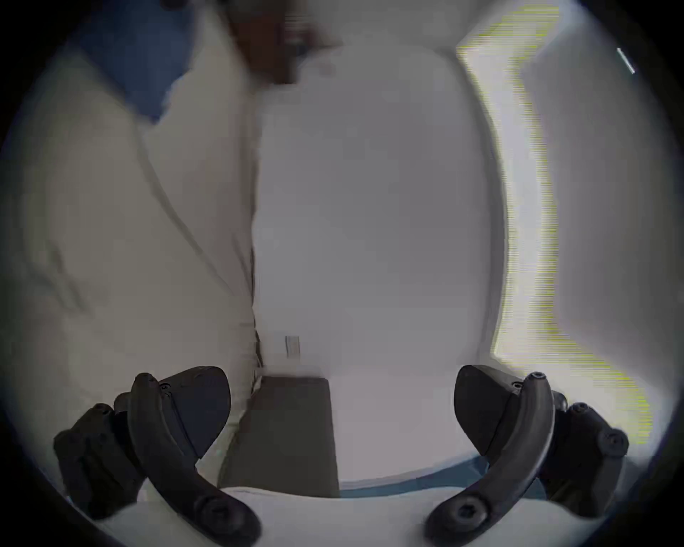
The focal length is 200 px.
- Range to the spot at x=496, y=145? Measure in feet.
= 4.1
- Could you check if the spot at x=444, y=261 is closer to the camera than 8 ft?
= Yes
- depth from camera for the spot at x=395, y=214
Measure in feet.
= 4.3
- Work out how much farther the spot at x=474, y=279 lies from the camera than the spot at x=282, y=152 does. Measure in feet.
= 1.0
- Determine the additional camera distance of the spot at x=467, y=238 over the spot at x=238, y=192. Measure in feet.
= 1.9
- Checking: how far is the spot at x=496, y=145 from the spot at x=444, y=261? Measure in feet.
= 4.2
